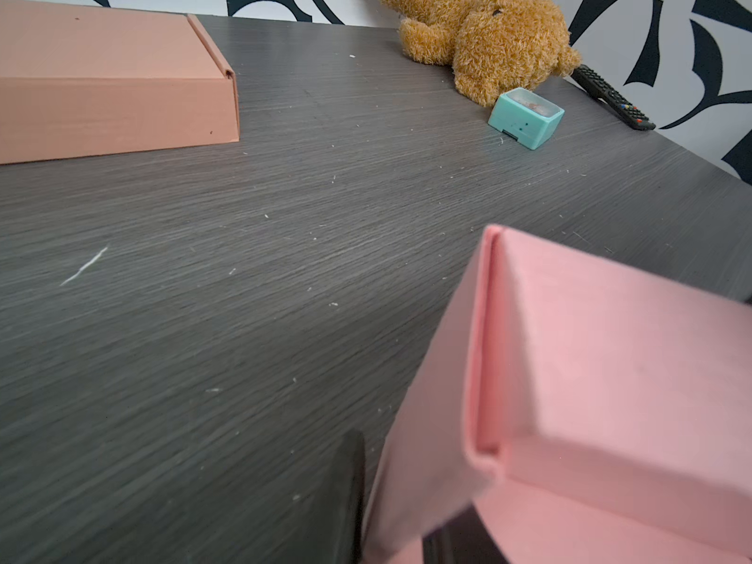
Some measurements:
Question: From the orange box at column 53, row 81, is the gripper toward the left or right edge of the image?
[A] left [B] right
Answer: B

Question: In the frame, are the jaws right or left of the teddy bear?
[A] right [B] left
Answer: B

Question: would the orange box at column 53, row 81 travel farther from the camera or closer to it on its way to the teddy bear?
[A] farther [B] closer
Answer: A

